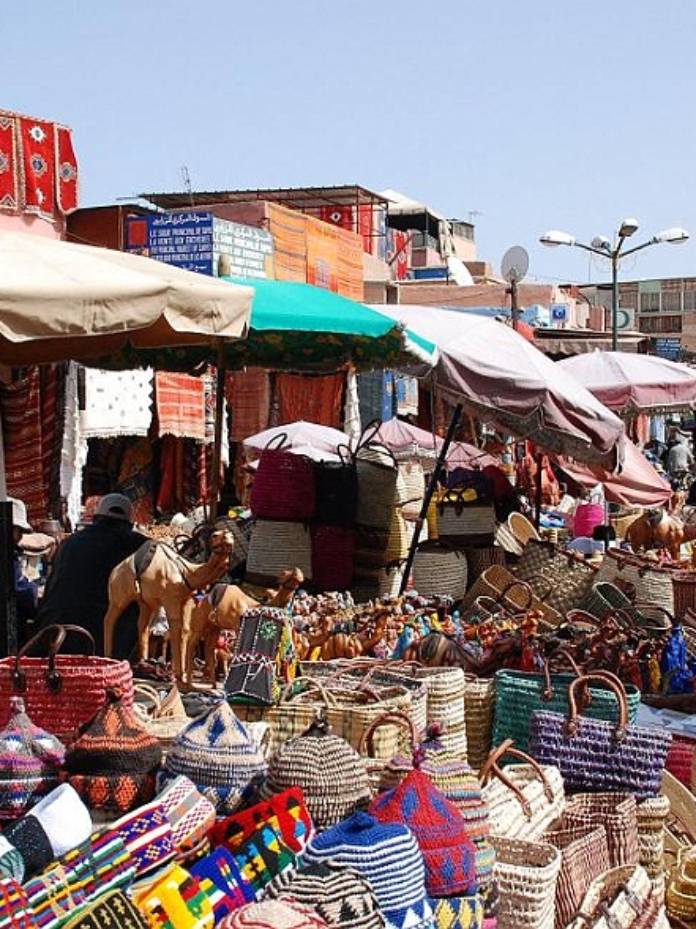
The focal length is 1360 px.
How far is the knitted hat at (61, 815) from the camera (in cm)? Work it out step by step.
Opposite edges: (48, 794), (80, 845)
Physical size: about 15.7 cm
Size in the image = sqrt((80 - 48)^2 + (845 - 794)^2) = 60 px
Distance from the camera = focal length * physical size / size in the image = 1360 * 15.7 / 60 = 355.9 cm
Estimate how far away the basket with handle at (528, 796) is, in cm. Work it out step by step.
Opposite edges: (510, 739), (510, 839)
Physical size: about 32.0 cm
Size in the image = 839 - 739 = 100 px
Distance from the camera = focal length * physical size / size in the image = 1360 * 32.0 / 100 = 435.2 cm
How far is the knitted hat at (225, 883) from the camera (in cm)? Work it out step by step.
Opposite edges: (207, 853), (239, 907)
Physical size: about 15.4 cm
Size in the image = sqrt((239 - 207)^2 + (907 - 853)^2) = 63 px
Distance from the camera = focal length * physical size / size in the image = 1360 * 15.4 / 63 = 332.4 cm
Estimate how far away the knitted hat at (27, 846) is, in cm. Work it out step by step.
Opposite edges: (17, 820), (41, 872)
Physical size: about 14.6 cm
Size in the image = sqrt((41 - 17)^2 + (872 - 820)^2) = 57 px
Distance from the camera = focal length * physical size / size in the image = 1360 * 14.6 / 57 = 348.4 cm
